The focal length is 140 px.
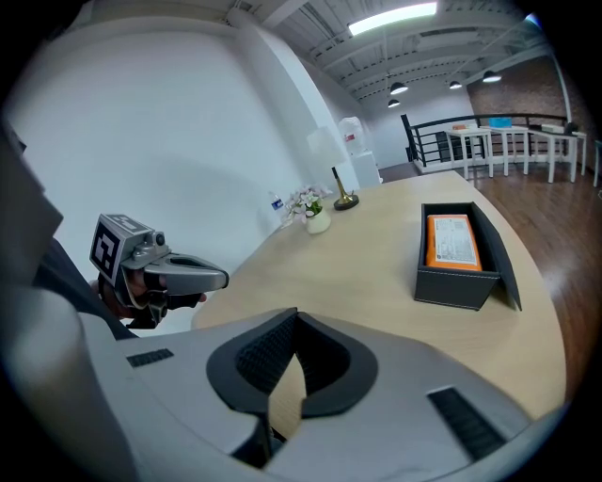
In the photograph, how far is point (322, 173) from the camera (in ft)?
3.81

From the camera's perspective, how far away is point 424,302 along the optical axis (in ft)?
0.64

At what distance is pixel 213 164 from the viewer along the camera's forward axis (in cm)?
62.2

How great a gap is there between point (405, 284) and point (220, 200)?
80.3 cm

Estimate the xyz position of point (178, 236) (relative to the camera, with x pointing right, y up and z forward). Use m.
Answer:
(-0.531, 0.014, 0.513)

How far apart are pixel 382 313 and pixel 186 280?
12.57 inches

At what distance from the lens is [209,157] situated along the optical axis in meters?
0.60

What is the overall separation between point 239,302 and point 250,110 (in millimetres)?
1191

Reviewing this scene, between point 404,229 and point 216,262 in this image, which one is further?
point 216,262

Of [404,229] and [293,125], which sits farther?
[293,125]

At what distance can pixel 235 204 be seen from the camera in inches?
28.34

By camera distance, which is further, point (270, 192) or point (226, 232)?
point (270, 192)

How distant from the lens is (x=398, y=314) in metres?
0.21

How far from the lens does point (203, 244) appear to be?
23.45 inches

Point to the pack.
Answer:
[453,239]

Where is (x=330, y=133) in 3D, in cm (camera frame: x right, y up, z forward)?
(13.4, 45.6, 51.5)

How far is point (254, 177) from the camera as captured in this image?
2.653 feet

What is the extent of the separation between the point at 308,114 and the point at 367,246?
3.706 ft
